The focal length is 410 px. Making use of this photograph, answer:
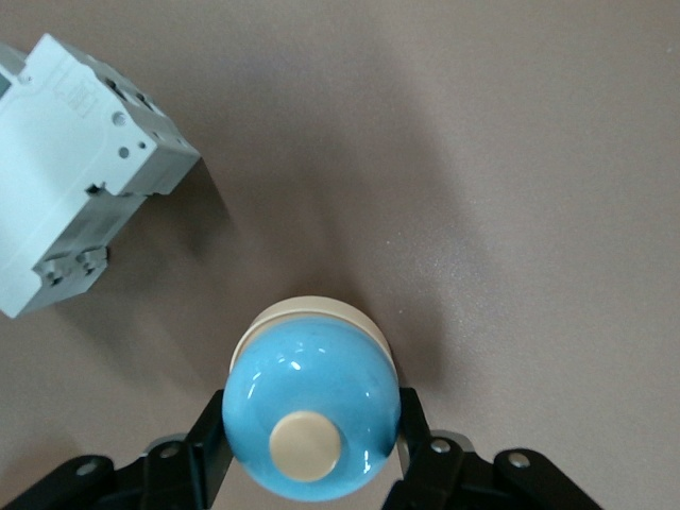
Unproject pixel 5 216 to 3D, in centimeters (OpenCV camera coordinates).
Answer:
(-10.0, -1.2, 12.1)

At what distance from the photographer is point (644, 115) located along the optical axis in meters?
0.144

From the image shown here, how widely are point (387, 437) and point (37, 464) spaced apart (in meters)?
0.153

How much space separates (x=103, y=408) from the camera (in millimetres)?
167

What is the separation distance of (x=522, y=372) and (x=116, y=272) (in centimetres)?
16.2

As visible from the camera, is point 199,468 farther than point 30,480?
No

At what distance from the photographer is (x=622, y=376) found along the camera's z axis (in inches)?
6.23

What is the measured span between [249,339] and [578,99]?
145mm

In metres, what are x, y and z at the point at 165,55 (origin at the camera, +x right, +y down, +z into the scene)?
(-0.063, -0.072, 0.146)

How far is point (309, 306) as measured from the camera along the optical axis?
0.147 metres

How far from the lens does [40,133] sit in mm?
117

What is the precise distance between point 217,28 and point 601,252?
6.35 inches

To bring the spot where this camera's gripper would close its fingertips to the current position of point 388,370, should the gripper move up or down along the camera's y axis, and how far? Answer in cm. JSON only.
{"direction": "up", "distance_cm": 2.3}

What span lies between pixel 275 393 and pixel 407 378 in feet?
0.201

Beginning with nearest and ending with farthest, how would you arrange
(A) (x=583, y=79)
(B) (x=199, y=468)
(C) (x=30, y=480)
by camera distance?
(B) (x=199, y=468)
(A) (x=583, y=79)
(C) (x=30, y=480)

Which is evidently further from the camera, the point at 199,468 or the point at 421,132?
the point at 421,132

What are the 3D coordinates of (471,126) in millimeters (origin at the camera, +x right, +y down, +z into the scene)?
(46, -46, 146)

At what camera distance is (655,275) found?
152 millimetres

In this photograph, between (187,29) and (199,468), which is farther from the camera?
(187,29)

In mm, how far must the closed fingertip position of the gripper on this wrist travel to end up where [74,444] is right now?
103

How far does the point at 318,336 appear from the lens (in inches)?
5.08

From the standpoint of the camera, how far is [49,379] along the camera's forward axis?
0.545ft

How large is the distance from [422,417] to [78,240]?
12.6cm

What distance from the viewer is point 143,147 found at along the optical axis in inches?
4.69

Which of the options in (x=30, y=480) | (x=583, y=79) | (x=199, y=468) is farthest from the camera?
(x=30, y=480)

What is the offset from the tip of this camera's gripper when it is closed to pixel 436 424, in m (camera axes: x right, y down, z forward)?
(0.048, 0.007, 0.000)

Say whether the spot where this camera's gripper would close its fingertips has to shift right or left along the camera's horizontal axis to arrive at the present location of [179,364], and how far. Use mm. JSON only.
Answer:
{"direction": "left", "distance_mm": 54}
